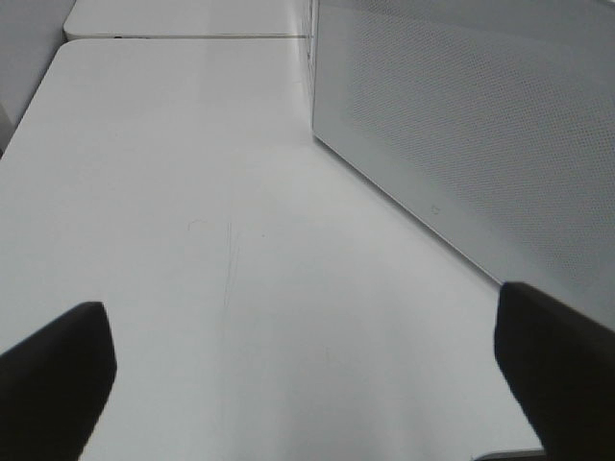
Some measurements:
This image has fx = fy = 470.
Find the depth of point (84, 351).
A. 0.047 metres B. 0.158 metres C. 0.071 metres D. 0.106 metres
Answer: D
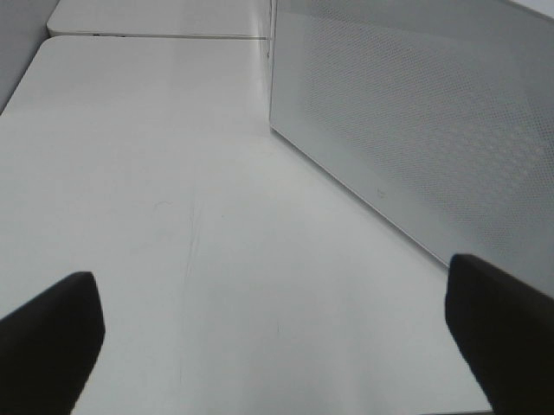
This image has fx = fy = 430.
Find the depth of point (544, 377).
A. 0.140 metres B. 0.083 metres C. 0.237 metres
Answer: B
